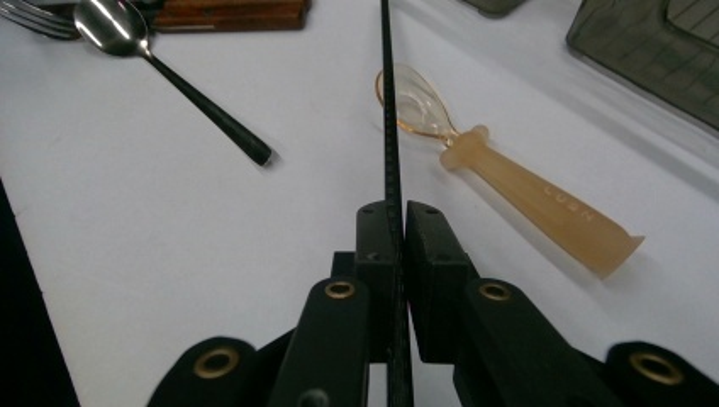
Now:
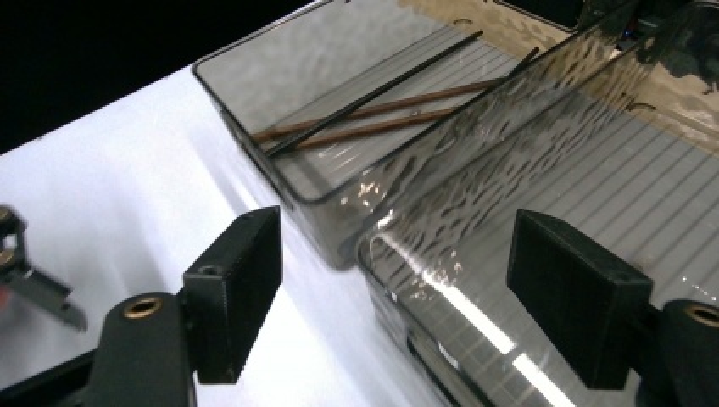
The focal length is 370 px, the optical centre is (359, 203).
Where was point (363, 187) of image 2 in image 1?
out of view
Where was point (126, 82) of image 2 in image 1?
out of view
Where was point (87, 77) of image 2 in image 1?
out of view
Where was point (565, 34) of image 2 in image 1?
out of view
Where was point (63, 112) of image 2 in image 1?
out of view
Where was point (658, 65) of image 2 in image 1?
out of view
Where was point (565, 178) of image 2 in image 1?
out of view
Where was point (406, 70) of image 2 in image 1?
out of view
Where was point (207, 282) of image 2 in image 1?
on the gripper
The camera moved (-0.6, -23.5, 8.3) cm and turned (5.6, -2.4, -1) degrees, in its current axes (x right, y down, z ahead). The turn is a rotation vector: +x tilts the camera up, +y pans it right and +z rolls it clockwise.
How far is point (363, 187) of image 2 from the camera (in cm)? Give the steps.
Same point in image 1: out of view, so can't triangulate
Depth by eye ~ 17.6 cm
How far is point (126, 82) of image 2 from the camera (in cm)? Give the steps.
Same point in image 1: out of view, so can't triangulate
Depth by eye ~ 39.4 cm
